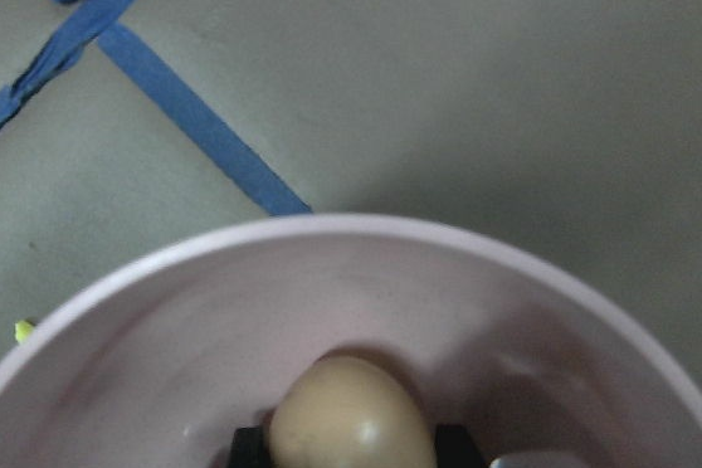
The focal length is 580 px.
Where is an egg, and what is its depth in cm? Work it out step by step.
Pixel: (347, 437)
Edges: (271, 454), (433, 454)
Size in the image = 433 - 271 = 162 px
Real size ~ 3.9 cm
Depth = focal length * real size / size in the image = 580 * 3.9 / 162 = 14.0 cm
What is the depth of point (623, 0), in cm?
15.9
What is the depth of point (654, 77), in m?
0.161
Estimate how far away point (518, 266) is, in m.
0.119
